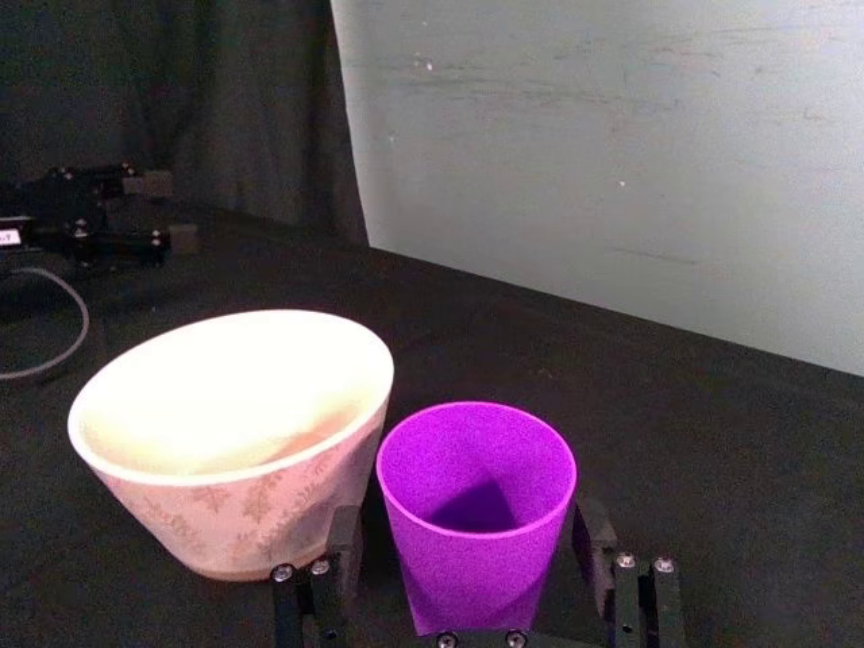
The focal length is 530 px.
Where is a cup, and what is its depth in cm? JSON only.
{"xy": [475, 475], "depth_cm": 20.6}
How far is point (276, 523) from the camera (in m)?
0.198
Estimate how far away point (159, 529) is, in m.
0.197
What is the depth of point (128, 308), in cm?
48.9
